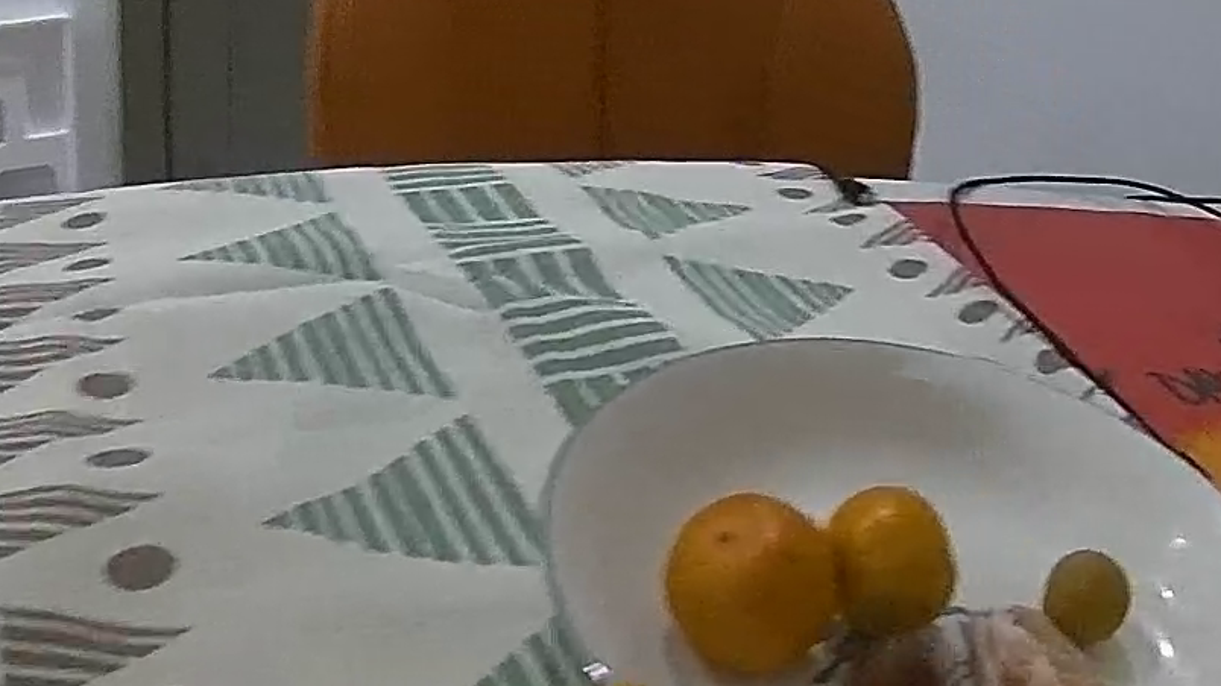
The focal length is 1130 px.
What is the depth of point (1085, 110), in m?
1.051
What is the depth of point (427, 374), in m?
0.367
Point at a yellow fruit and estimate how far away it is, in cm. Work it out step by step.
Location: (752, 588)
Opposite edges: (677, 536), (821, 632)
Size in pixels = √((821 - 677)² + (632 - 536)²) = 173 px
Physical size ≈ 4.1 cm
Depth = focal length × physical size / size in pixels = 1130 × 4.1 / 173 = 26.8 cm
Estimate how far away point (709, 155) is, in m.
0.848
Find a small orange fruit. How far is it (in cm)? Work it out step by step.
Location: (886, 531)
Opposite edges: (879, 486), (907, 630)
Size in pixels = √((907 - 879)² + (630 - 486)²) = 147 px
Physical size ≈ 3.7 cm
Depth = focal length × physical size / size in pixels = 1130 × 3.7 / 147 = 28.4 cm
